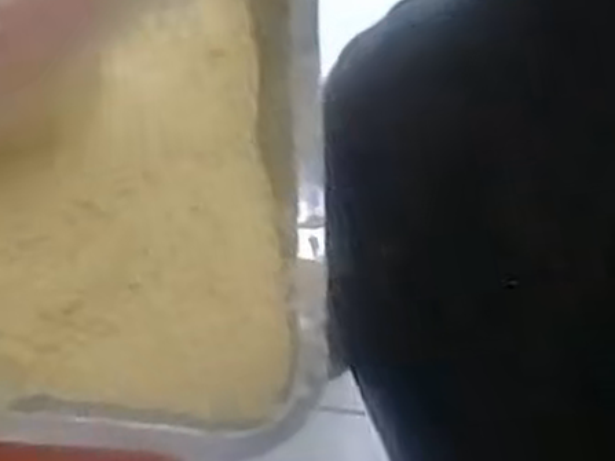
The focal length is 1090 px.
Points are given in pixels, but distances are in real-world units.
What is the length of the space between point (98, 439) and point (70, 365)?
0.107 ft

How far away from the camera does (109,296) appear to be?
1.509 ft

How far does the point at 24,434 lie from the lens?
430mm

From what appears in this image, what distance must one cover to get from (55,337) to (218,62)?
5.96 inches

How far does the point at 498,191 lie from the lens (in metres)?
0.501

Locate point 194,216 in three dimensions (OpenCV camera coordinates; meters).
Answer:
(-0.048, -0.006, 0.476)

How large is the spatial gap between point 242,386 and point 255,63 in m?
0.151

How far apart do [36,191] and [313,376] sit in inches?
5.39

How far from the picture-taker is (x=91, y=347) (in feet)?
1.492

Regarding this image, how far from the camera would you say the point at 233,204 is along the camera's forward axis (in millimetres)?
485

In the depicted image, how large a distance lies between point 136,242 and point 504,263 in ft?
0.514

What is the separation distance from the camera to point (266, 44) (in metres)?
0.525

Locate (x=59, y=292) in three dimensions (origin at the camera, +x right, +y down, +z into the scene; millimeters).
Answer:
(-103, 27, 454)

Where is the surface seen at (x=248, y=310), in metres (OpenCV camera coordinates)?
(-0.026, 0.033, 0.471)

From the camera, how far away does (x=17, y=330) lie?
0.449 m

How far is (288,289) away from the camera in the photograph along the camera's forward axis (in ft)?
1.544

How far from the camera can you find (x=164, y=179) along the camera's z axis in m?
0.483
